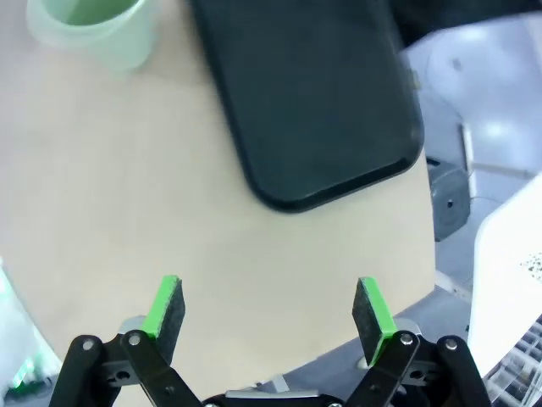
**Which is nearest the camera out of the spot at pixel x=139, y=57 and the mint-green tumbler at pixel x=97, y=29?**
The mint-green tumbler at pixel x=97, y=29.

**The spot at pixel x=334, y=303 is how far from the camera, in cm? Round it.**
~42 centimeters.

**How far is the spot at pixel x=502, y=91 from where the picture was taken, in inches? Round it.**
~66 inches.

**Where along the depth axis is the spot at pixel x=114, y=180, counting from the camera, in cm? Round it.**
~30 centimeters.

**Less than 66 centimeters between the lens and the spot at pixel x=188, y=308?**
Yep.

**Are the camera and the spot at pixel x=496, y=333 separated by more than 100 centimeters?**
Nope.

